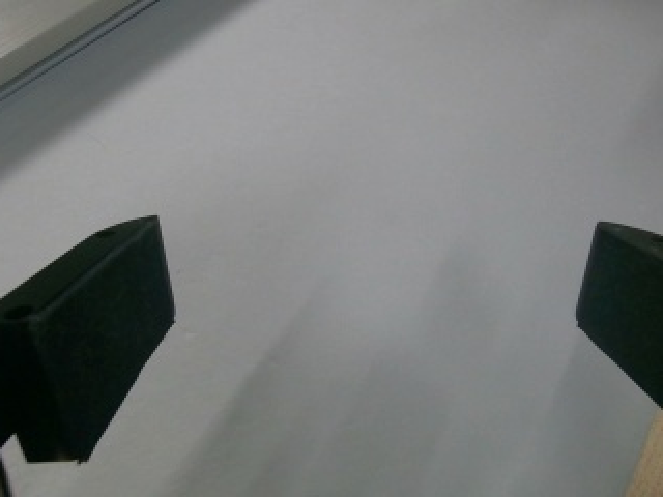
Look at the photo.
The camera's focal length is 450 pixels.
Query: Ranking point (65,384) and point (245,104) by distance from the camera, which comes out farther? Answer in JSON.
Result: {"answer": "point (245,104)"}
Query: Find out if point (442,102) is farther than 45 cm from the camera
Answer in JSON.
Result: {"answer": false}
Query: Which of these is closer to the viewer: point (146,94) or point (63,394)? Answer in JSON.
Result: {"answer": "point (63,394)"}
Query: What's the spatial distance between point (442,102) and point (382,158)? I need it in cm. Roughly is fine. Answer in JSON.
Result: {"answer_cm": 4}
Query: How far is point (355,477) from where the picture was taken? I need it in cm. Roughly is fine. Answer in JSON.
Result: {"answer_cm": 12}
